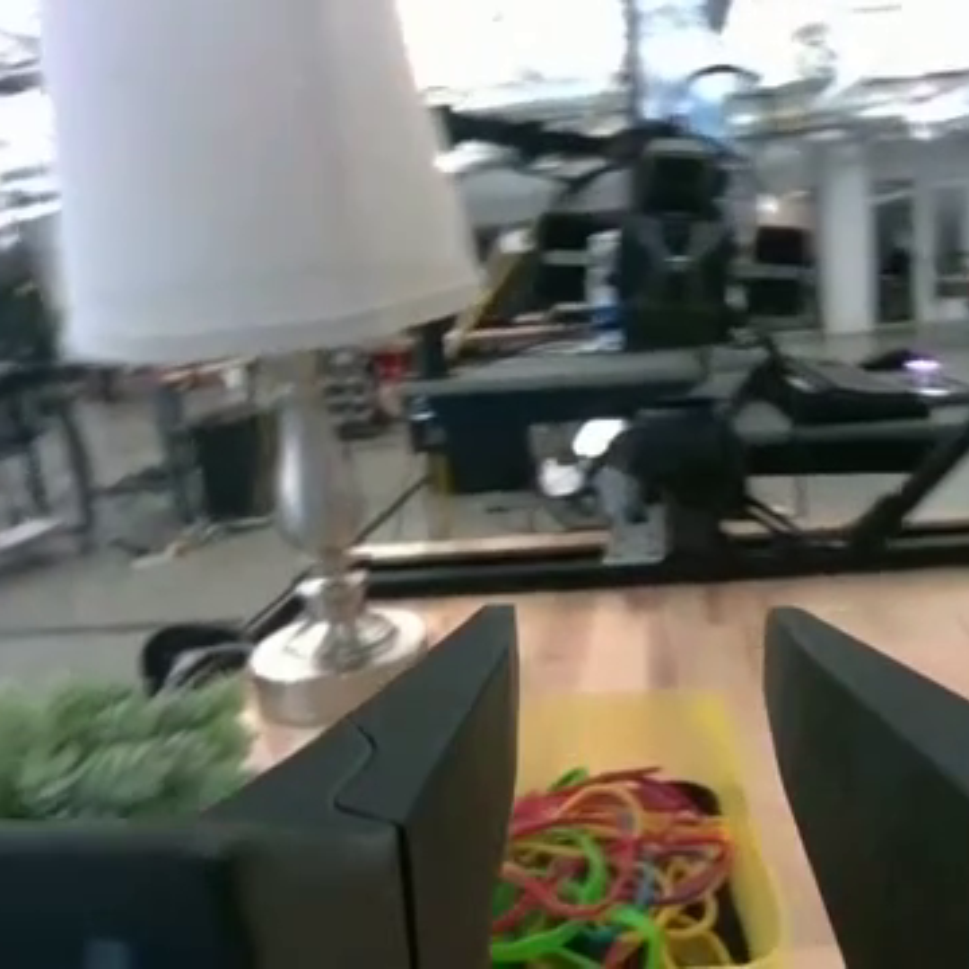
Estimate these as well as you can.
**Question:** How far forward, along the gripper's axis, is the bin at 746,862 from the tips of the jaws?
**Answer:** about 0.162 m

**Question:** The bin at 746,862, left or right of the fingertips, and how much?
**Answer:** right: 0.058 m

